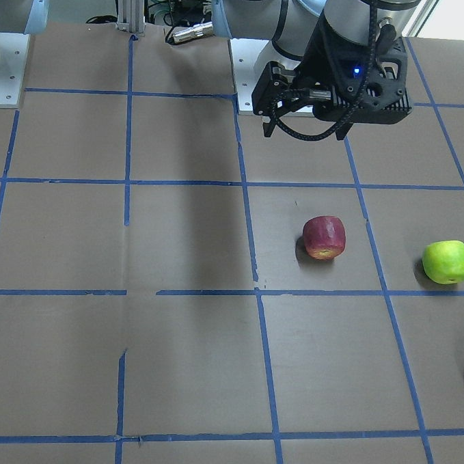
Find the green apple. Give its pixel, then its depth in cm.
(444, 262), 84.0 cm
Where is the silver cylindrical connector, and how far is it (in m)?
(196, 31), 1.175 m
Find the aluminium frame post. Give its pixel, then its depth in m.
(130, 13), 1.149 m
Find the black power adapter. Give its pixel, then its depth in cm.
(188, 10), 222.4 cm
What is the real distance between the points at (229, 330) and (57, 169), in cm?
47.3
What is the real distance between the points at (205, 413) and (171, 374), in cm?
7.9
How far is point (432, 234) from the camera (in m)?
0.945
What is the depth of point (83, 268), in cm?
87.2
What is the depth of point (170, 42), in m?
1.166
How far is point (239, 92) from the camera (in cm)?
109.3
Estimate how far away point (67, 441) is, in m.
0.727
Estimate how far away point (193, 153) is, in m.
1.021
